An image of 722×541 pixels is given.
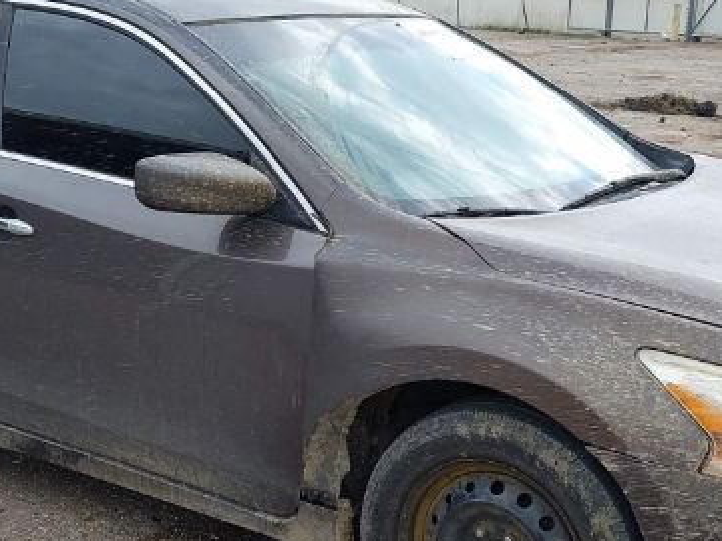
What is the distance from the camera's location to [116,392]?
355 centimetres

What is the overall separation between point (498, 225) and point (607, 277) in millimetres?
382

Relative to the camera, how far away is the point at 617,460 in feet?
8.85

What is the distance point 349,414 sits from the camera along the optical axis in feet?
10.2

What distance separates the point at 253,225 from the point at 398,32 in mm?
1144

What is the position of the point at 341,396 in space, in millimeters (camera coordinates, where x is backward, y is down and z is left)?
(-3099, 311, 49)

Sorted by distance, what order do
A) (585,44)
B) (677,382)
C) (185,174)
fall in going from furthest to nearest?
(585,44)
(185,174)
(677,382)

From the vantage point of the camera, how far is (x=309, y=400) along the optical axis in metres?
3.16

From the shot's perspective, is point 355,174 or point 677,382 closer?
point 677,382

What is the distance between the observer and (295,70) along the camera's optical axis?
11.8ft

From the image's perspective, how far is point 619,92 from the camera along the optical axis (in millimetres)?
19040

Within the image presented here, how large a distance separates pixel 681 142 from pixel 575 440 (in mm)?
11142

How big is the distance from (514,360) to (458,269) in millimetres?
289

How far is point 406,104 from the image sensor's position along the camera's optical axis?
369 centimetres

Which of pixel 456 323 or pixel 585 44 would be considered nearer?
pixel 456 323

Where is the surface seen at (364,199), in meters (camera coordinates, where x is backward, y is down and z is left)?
(-3.20, -0.17, -0.01)

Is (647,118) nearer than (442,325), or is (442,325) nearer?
(442,325)

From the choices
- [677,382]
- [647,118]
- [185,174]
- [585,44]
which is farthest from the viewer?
[585,44]

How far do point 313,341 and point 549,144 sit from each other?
1159mm

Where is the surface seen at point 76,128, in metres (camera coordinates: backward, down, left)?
(-3.68, -0.40, 0.81)

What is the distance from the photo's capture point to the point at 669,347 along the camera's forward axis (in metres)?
2.71

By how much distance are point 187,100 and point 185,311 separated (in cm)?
58

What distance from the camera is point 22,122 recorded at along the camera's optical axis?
3797 millimetres
